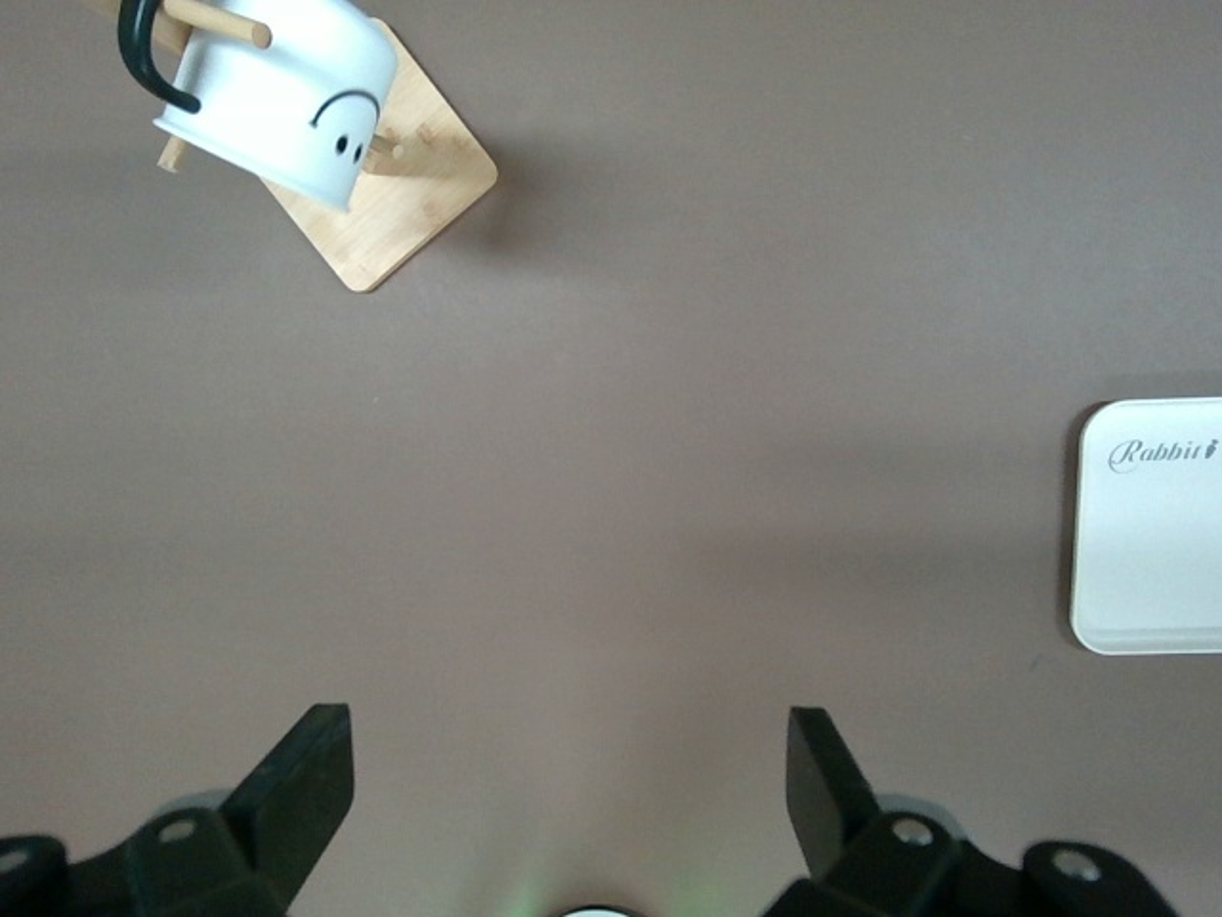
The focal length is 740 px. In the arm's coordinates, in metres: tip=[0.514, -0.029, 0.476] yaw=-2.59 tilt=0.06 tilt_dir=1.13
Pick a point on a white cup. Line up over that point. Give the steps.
White cup: at (291, 109)
Spot straight below the gripper: (634, 470)
Error right in the picture ≈ -0.140 m
Error up in the picture ≈ 0.202 m
Picture right, in the arm's axes = (cos(yaw), sin(yaw)) = (cos(-2.59), sin(-2.59)) = (-0.852, -0.524)
Picture up, in the arm's axes = (-sin(yaw), cos(yaw)) = (0.524, -0.852)
Move = error right × picture right + error up × picture up = -0.140 × (-0.852, -0.524) + 0.202 × (0.524, -0.852) = (0.225, -0.099) m
New position = tip + move = (0.514, -0.029) + (0.225, -0.099) = (0.739, -0.128) m
Length of the move = √(0.225² + (-0.099)²) = 0.246 m
Lined up already (within 0.02 m)? 0.246 ≥ 0.02, so no
